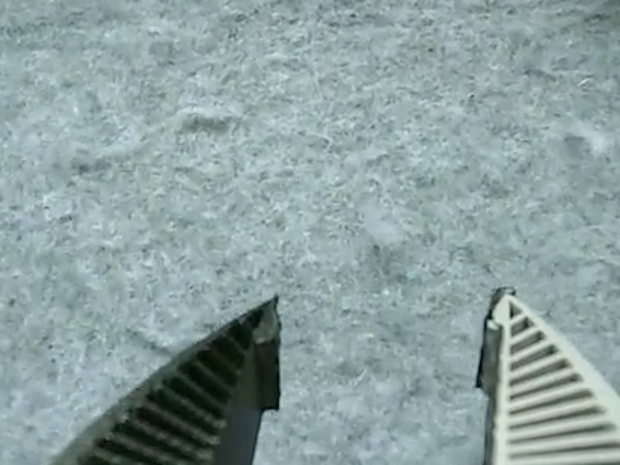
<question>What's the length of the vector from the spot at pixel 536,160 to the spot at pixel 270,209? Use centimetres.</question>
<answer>6.5 cm</answer>
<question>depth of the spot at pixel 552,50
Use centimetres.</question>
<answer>The depth is 16.6 cm.</answer>
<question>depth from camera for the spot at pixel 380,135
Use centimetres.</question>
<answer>The spot at pixel 380,135 sits about 17.0 cm away.</answer>
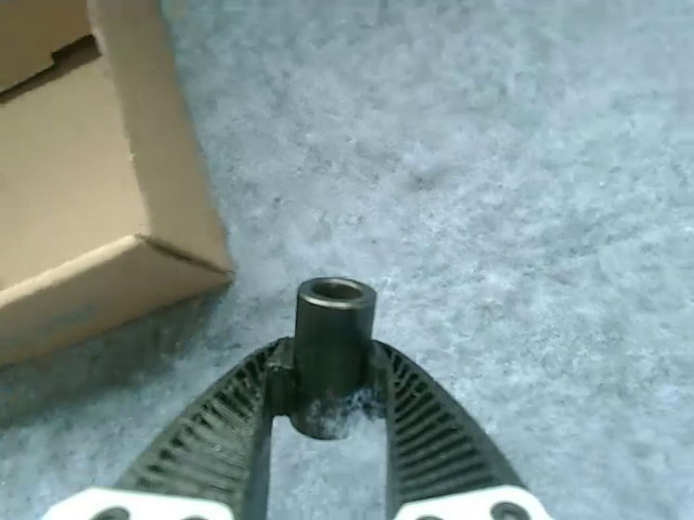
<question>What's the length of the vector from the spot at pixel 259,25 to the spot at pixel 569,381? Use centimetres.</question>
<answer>17.8 cm</answer>
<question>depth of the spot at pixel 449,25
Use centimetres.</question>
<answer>The depth is 18.0 cm.</answer>
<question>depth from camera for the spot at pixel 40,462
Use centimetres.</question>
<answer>The spot at pixel 40,462 sits about 18.2 cm away.</answer>
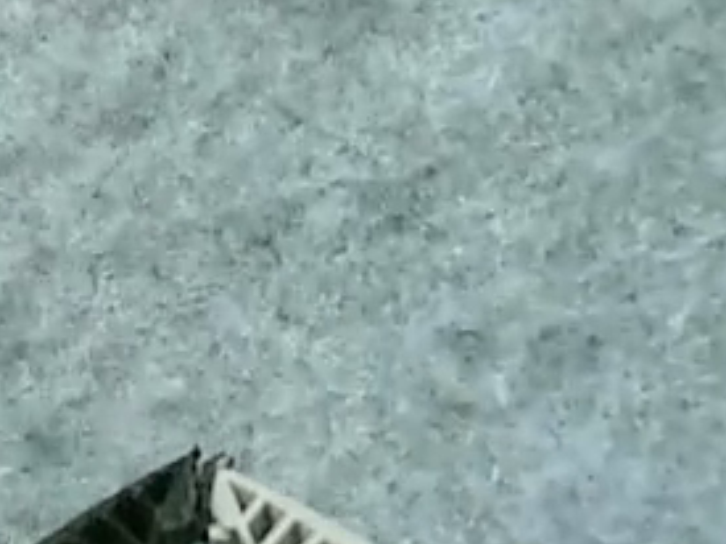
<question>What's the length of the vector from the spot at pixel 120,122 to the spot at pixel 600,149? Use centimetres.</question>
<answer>5.8 cm</answer>
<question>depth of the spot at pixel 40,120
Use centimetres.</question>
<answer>The depth is 15.0 cm.</answer>
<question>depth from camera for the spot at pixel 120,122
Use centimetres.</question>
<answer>The spot at pixel 120,122 sits about 14.8 cm away.</answer>
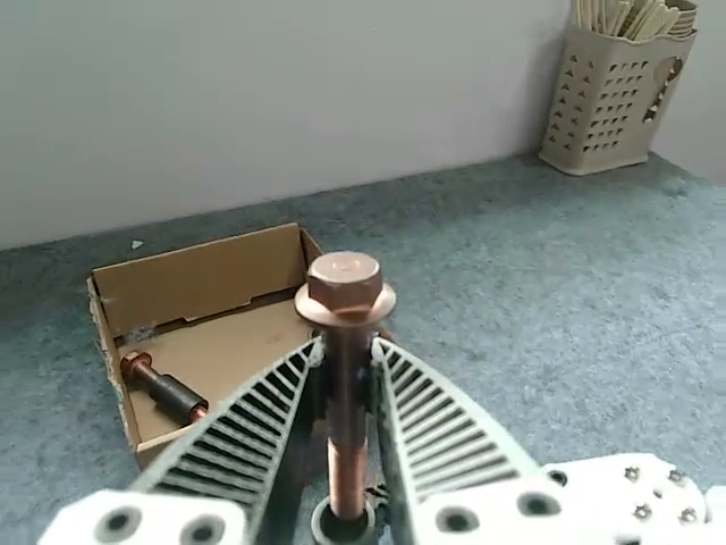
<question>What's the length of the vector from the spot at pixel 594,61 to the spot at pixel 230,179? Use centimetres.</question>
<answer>40.5 cm</answer>
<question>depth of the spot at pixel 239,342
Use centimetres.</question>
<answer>The depth is 36.6 cm.</answer>
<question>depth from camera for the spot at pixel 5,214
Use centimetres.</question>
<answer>The spot at pixel 5,214 sits about 42.3 cm away.</answer>
